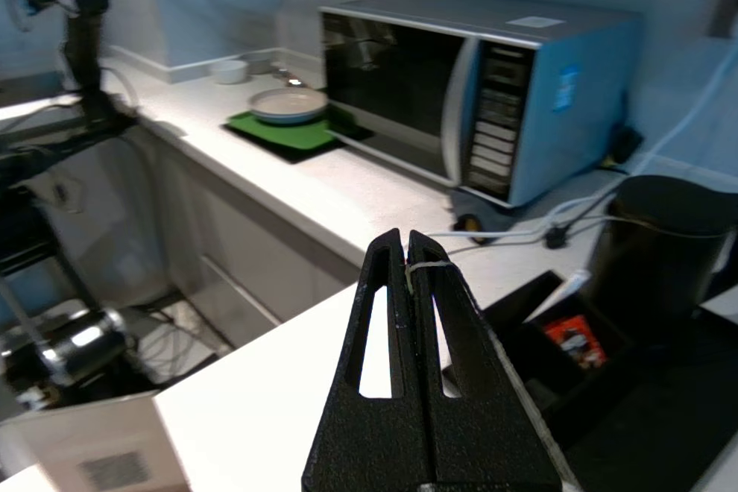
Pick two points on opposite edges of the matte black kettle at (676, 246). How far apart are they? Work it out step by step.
Actual size ≈ 17.6 cm
Edges: (644, 340), (697, 185)
Size in pixels = √((697 − 644)² + (340 − 185)²) = 164 px
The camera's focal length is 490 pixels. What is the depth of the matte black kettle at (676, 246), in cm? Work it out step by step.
Distance = focal length × actual size ÷ size in pixels = 490 × 17.6 ÷ 164 = 52.6 cm
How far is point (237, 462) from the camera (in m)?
0.47
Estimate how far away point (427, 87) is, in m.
0.81
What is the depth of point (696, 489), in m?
0.45
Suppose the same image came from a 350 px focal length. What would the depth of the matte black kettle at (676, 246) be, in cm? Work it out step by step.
Distance = focal length × actual size ÷ size in pixels = 350 × 17.6 ÷ 164 = 37.6 cm
